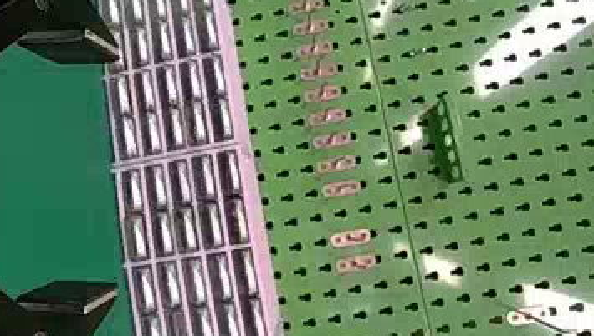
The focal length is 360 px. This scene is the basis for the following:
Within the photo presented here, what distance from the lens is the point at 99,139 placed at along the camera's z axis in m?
0.573

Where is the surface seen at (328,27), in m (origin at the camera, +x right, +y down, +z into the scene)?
(0.067, -0.300, 0.775)

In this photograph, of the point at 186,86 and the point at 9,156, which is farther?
the point at 186,86

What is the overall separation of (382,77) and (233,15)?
1.146ft

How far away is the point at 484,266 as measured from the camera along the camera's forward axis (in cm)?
70.8

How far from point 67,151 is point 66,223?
0.335 ft

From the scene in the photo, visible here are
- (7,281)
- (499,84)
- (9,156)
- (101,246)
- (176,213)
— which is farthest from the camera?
(499,84)

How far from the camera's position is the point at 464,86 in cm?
74.1

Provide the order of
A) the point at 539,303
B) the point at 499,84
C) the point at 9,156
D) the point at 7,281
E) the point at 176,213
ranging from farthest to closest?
the point at 499,84 → the point at 539,303 → the point at 176,213 → the point at 9,156 → the point at 7,281

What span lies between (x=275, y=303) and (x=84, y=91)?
487mm

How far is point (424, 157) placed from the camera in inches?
28.62

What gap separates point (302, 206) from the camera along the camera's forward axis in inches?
28.60

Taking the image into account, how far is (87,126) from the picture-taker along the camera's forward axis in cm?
54.8

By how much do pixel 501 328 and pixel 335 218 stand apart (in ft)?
1.201

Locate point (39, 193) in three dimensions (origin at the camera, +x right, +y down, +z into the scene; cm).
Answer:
(-31.0, 3.0, 41.8)

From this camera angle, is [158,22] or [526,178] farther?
[526,178]

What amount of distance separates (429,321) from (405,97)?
1.442 feet

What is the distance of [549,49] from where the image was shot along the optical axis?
0.742 meters

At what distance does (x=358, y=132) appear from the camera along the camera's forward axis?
740mm

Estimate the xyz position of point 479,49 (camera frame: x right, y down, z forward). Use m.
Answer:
(0.371, -0.242, 0.749)

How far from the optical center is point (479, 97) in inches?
28.99

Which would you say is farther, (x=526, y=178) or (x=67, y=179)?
(x=526, y=178)

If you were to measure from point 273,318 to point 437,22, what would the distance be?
66.6 cm
